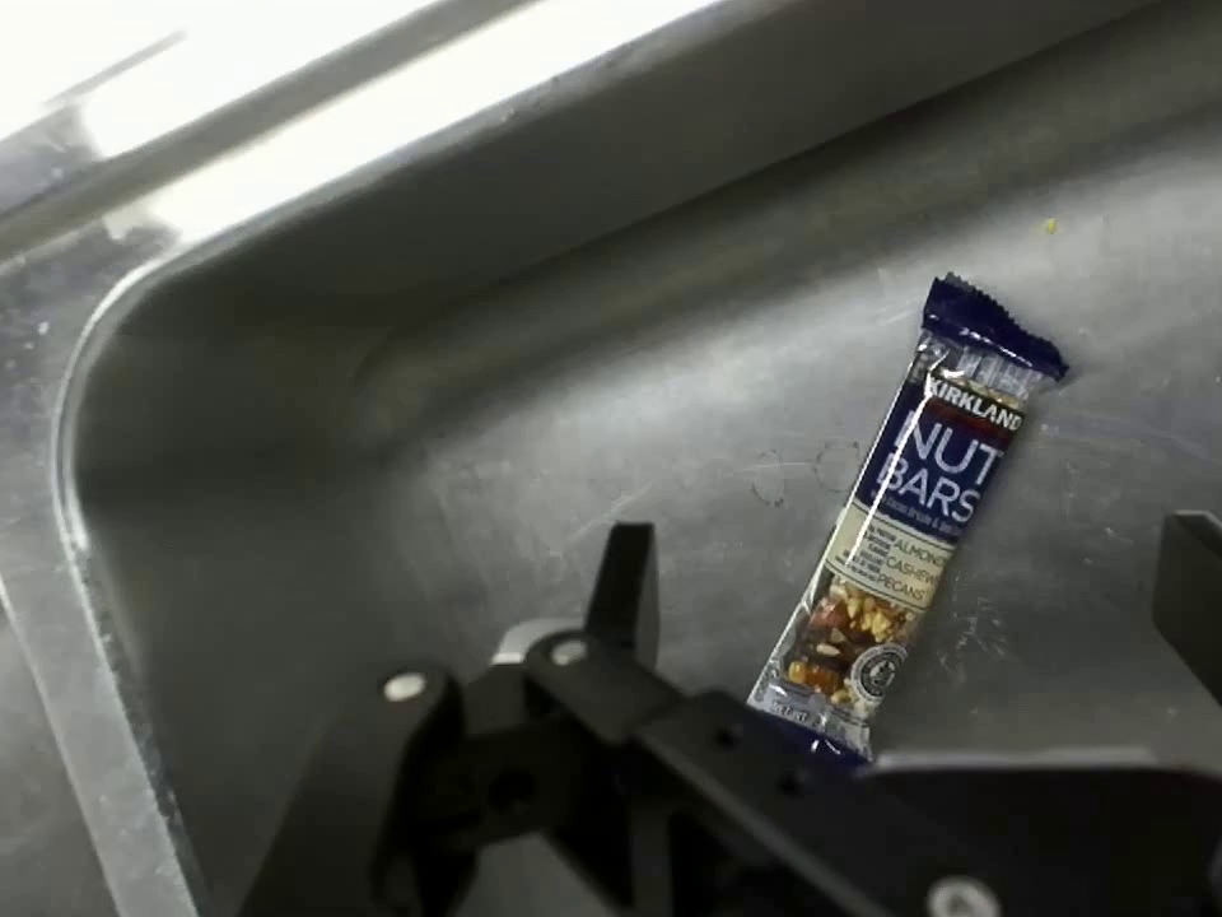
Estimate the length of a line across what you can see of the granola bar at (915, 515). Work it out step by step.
True span ≈ 14.7 cm
Edge pixels: (819, 731), (1006, 311)
Span in pixels = √((1006 - 819)² + (731 - 311)²) = 460 px
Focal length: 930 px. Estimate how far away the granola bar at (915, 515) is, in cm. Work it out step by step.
Distance from the camera = focal length · true span / span in pixels = 930 · 14.7 / 460 = 29.7 cm
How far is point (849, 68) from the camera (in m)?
0.22
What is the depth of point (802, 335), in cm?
30.0
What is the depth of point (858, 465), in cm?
30.2
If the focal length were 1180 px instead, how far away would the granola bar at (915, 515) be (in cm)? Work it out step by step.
Distance from the camera = focal length · true span / span in pixels = 1180 · 14.7 / 460 = 37.7 cm
